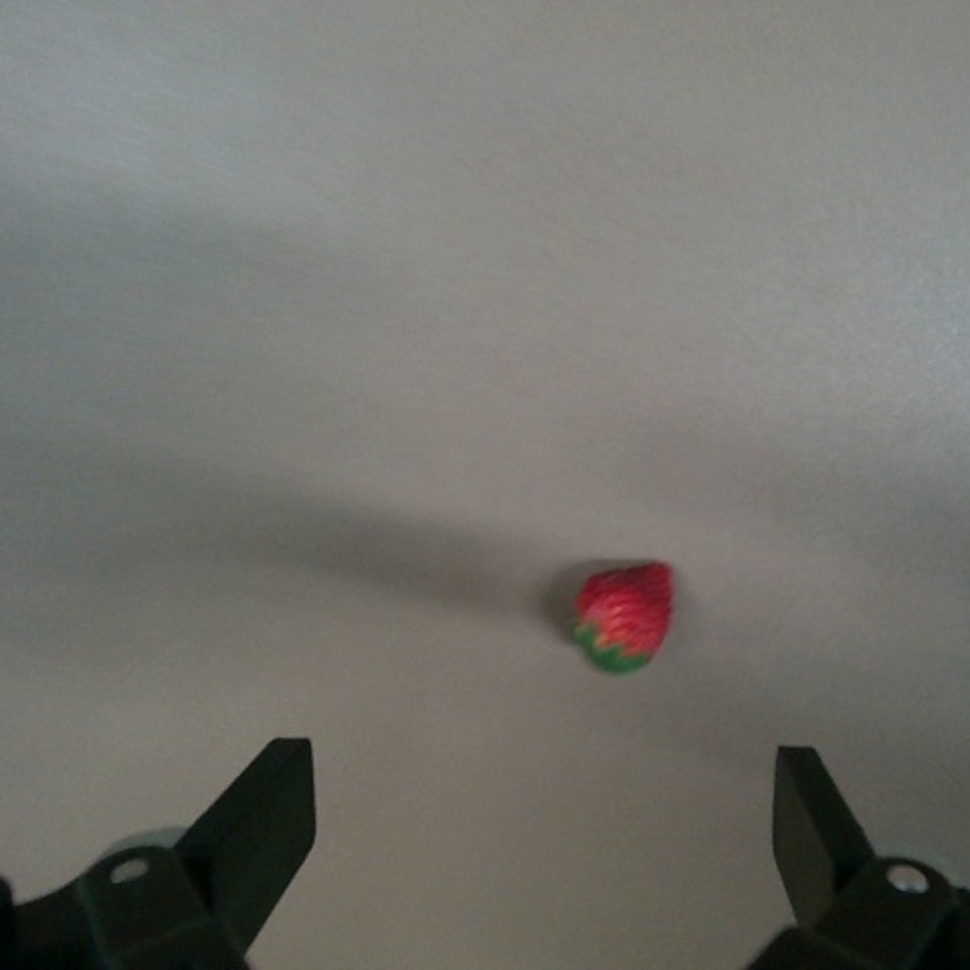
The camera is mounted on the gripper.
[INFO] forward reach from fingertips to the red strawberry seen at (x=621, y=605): 8 centimetres.
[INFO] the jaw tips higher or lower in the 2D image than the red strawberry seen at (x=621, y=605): Lower.
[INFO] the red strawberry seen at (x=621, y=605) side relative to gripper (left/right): Right.
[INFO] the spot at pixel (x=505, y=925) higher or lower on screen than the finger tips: Lower.
